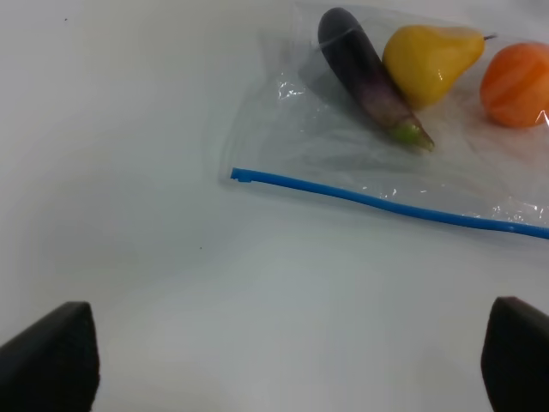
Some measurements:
Seen from the camera, of the spot at pixel <47, 133> and the spot at pixel <419, 325> the further one is the spot at pixel <47, 133>.
The distance between the camera and the spot at pixel <464, 106> comes out to 553 millimeters.
The spot at pixel <123, 336> and the spot at pixel <142, 186> differ in depth, and the closer of them is the spot at pixel <123, 336>.
The distance between the camera and the spot at pixel <107, 266> comes out to 442 millimeters.
In the real scene, the spot at pixel <464, 106> and the spot at pixel <107, 266> are separated by 390 millimeters, point to point.
The Euclidean distance from the spot at pixel <47, 133> to the spot at pixel <123, 336> measures 239 millimeters.
